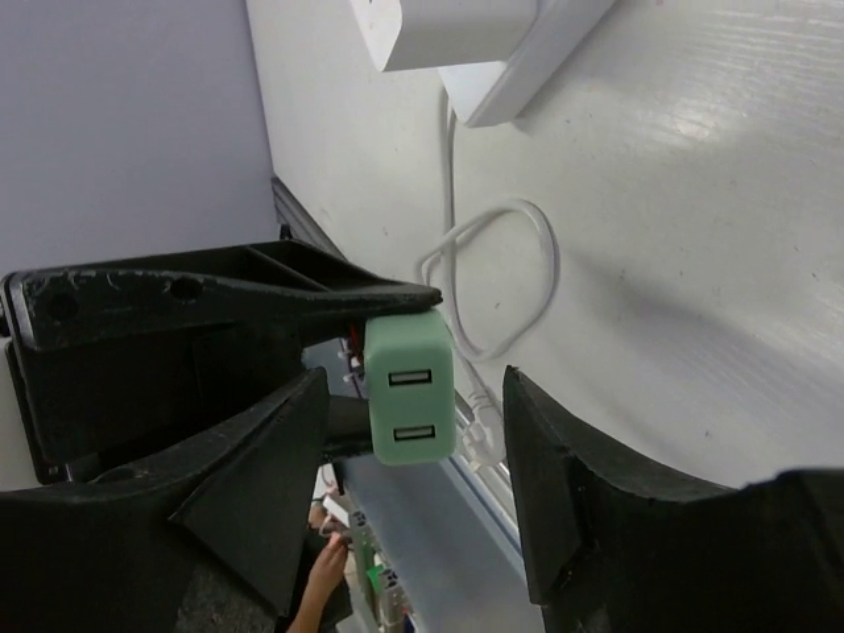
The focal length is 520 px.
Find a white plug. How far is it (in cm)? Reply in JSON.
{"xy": [409, 33], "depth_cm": 16.9}
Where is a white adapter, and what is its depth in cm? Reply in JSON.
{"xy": [520, 40], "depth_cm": 19.6}
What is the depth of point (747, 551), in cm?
3.8
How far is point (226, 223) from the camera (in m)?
0.79
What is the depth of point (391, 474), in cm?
68.1
